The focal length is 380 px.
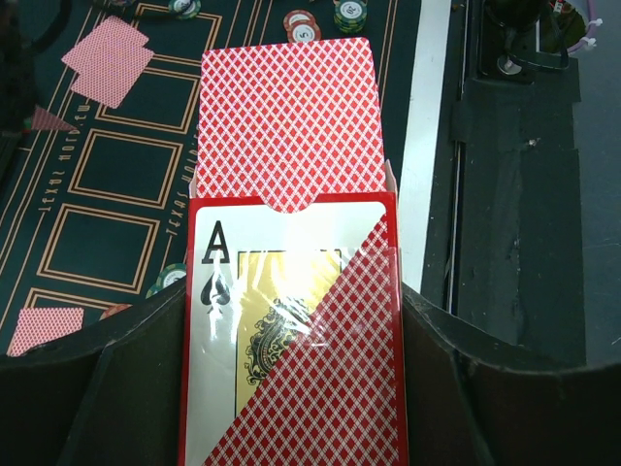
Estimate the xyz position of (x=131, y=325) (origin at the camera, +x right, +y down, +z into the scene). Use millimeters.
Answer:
(-41, 20, 87)

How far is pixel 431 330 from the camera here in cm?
8.8

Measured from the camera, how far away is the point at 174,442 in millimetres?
49

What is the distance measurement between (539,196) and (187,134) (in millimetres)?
401

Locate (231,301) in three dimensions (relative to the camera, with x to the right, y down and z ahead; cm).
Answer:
(-2.2, 1.9, 11.1)

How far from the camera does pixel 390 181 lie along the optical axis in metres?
0.123

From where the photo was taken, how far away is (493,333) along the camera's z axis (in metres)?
0.382

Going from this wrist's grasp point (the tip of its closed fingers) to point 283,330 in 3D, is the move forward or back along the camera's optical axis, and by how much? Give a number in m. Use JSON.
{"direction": "back", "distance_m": 0.042}

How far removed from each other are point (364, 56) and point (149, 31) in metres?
0.437

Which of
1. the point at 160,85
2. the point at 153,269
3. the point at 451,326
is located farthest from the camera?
the point at 160,85

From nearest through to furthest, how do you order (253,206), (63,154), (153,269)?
1. (253,206)
2. (153,269)
3. (63,154)

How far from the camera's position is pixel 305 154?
0.410 feet

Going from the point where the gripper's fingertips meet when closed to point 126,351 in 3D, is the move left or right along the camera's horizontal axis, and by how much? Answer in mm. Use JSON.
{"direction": "left", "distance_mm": 28}

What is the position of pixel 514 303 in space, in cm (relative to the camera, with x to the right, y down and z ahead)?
(21.3, 6.8, 39.1)

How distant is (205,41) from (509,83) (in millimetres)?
377

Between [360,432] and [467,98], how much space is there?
48.8cm

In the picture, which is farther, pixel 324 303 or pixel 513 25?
pixel 513 25

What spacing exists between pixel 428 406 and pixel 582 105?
564 millimetres

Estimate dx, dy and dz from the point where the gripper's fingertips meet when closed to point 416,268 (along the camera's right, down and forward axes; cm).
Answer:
(11.8, 1.5, 24.9)

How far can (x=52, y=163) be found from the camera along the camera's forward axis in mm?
415

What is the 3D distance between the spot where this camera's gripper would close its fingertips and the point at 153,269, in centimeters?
28.4

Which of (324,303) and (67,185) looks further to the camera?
(67,185)

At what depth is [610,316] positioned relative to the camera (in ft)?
1.287

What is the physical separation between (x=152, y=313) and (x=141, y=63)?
45.3 centimetres

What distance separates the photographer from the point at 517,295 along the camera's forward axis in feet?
1.289

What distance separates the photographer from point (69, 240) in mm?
393

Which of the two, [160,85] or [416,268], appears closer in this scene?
[416,268]
